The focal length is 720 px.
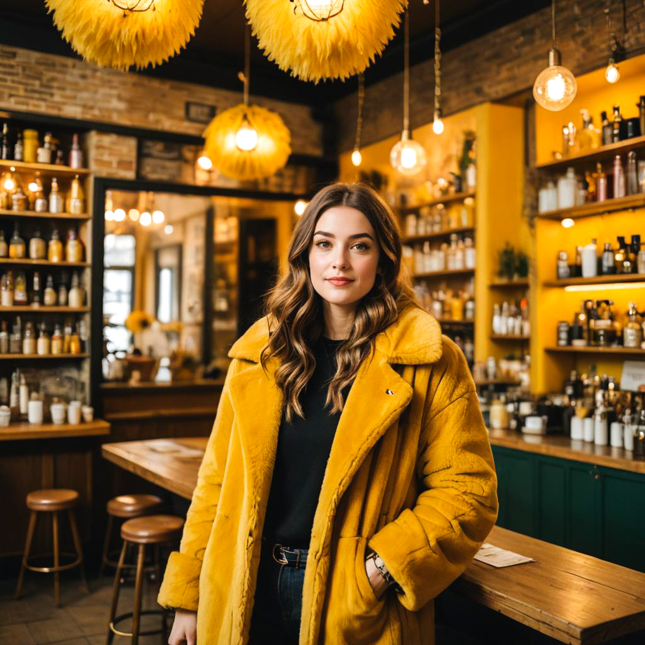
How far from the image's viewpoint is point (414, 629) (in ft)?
5.89

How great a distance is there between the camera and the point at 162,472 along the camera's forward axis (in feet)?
12.8

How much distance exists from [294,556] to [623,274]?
3627 mm

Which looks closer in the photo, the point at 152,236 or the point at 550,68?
the point at 550,68

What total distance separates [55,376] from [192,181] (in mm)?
2087

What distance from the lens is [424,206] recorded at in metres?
6.55

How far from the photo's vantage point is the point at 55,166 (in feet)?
18.7

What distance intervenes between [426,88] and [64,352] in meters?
3.74

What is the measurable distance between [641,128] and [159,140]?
3843mm

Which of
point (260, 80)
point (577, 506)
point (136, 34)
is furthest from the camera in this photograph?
point (260, 80)

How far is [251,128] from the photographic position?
14.1ft

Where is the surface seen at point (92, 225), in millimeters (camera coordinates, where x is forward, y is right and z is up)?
(5863, -1872, 788)

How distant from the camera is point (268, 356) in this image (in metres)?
1.98

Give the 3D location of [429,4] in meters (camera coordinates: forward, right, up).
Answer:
(5.18, 0.77, 2.29)

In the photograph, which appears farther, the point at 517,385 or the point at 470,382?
the point at 517,385

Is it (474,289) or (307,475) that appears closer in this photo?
(307,475)

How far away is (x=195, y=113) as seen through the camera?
644 centimetres

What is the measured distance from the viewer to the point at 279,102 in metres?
6.92

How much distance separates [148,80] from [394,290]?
497 cm

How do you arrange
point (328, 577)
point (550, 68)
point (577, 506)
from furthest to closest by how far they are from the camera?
point (577, 506) > point (550, 68) > point (328, 577)

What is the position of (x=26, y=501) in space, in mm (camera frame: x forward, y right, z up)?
(5328, -2196, -1323)

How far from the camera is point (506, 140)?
5.49m

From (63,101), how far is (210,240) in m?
2.26
